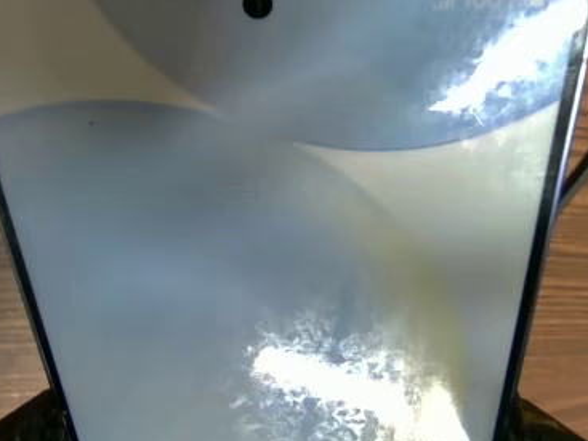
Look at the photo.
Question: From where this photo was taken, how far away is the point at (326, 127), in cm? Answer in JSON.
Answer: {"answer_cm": 6.6}

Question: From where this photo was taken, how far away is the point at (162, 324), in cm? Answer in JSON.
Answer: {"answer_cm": 7.9}

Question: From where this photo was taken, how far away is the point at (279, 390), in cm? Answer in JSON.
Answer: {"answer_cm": 8.5}

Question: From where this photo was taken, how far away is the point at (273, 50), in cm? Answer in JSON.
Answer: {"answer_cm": 6.2}

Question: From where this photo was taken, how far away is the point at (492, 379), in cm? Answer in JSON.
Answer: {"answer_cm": 8.2}

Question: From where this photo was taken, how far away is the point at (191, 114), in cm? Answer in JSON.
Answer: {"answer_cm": 6.5}

